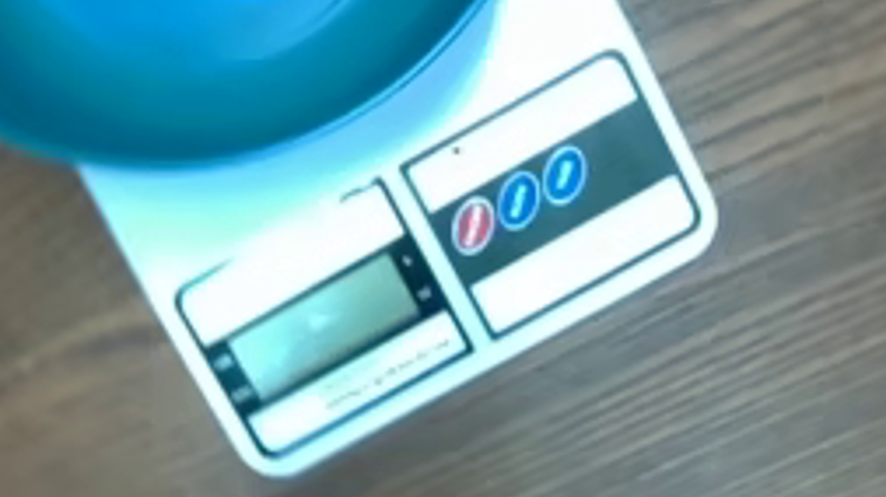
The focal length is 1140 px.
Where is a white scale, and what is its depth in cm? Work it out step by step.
Pixel: (369, 264)
Opposite edges: (170, 329), (645, 58)
Size in the image = sqrt((645 - 170)^2 + (329 - 58)^2) = 547 px
True size: about 15.2 cm
Distance = focal length * true size / size in the image = 1140 * 15.2 / 547 = 31.7 cm
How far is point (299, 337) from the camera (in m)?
0.325
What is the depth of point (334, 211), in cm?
31.8
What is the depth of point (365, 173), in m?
0.316
